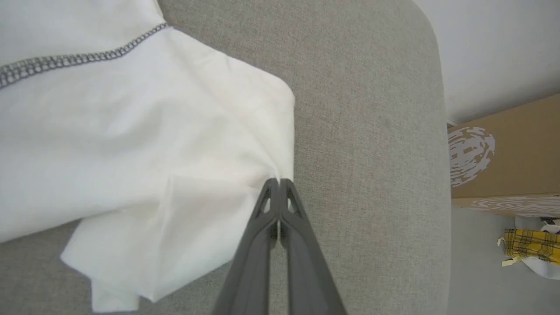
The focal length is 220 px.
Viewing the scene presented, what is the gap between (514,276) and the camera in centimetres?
86.5

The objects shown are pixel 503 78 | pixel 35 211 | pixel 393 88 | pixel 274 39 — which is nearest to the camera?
pixel 35 211

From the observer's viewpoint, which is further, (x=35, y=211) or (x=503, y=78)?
(x=503, y=78)

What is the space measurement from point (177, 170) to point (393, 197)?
18.8cm

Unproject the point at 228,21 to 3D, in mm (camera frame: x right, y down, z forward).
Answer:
(-39, -105, 166)

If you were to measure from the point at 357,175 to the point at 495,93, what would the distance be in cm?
68.9

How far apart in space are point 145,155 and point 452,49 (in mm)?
651

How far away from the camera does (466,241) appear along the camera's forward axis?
80.4cm

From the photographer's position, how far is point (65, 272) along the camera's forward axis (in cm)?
10.6

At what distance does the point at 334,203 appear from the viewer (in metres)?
0.173

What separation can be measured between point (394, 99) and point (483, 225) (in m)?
1.019

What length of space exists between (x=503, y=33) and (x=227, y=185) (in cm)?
63.8

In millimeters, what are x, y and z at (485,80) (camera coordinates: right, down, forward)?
(543, -200, 544)

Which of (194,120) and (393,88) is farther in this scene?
(393,88)

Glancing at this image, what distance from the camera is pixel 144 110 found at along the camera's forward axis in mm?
106

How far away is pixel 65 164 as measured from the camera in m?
0.102

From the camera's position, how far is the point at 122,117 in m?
0.104

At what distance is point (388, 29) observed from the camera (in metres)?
0.263

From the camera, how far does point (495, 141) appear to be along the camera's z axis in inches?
23.41

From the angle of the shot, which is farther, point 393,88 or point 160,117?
point 393,88

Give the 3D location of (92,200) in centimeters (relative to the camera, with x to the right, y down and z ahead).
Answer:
(-8.9, 2.1, 10.1)

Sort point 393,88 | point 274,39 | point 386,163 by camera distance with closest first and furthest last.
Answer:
point 274,39
point 386,163
point 393,88

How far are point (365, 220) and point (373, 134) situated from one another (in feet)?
0.263
